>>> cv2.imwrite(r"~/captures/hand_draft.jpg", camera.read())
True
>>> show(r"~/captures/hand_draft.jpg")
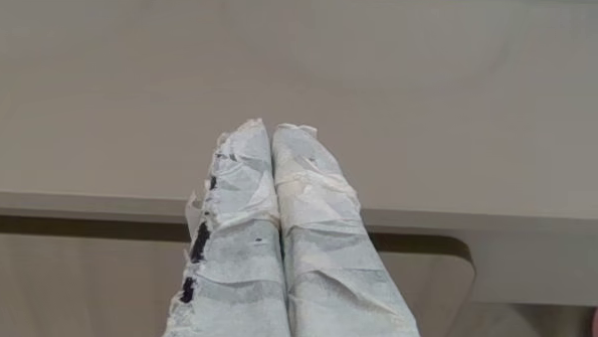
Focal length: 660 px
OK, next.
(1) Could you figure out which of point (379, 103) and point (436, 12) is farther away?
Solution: point (436, 12)
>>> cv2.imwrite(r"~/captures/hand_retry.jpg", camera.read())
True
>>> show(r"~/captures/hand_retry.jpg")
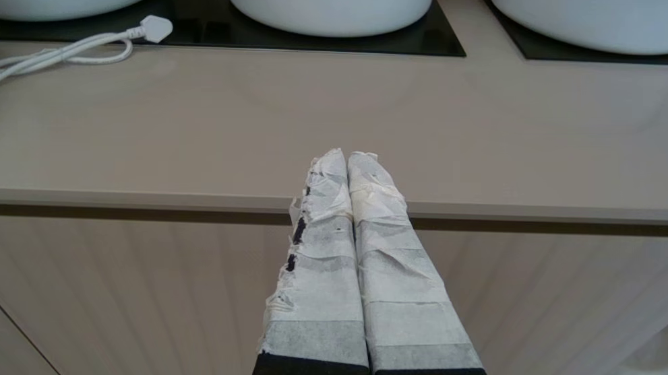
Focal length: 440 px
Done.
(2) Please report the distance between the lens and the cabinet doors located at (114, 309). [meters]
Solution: about 0.508 m
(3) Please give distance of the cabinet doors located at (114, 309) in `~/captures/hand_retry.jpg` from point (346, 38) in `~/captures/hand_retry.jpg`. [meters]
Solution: about 0.460 m
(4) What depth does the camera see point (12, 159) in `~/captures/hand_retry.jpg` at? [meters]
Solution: about 0.402 m
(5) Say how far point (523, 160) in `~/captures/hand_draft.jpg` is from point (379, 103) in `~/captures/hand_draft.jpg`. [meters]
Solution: about 0.101 m
